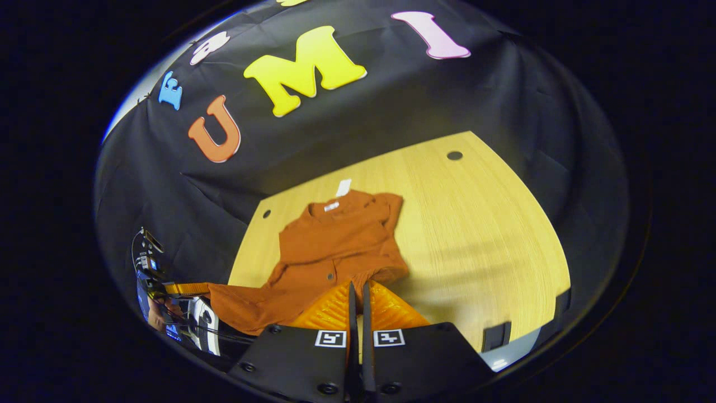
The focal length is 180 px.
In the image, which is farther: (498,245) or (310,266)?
(310,266)

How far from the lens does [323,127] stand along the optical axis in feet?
1.679

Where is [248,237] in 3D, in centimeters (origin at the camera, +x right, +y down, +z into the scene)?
(-54.5, 17.4, 75.8)

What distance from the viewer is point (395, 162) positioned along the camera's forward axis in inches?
25.81

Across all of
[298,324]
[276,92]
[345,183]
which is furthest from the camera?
[345,183]

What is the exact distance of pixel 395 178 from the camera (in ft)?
1.953

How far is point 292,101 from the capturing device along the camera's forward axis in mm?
429

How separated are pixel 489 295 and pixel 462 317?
0.072 meters

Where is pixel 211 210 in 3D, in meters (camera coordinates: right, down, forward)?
(-0.825, 0.026, 0.758)

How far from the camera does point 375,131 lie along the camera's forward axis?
53.2cm

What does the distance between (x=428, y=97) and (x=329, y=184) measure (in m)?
0.537

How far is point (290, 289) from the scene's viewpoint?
0.435m

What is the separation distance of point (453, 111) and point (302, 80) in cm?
49.0

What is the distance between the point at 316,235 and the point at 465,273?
42.2 cm

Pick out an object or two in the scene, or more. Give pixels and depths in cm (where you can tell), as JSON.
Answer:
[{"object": "garment", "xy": [335, 240], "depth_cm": 47.7}, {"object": "table", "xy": [481, 235], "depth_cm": 33.7}, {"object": "black bracket", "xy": [495, 336]}]

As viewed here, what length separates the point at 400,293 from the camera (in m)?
0.337

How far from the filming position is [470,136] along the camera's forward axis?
0.577 metres

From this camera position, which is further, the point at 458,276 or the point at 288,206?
the point at 288,206
